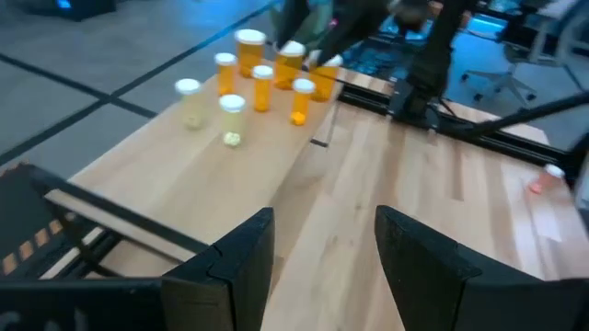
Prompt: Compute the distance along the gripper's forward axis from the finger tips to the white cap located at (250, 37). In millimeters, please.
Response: 410 millimeters

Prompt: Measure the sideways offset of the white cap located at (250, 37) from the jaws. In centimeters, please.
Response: left: 8.5 centimeters

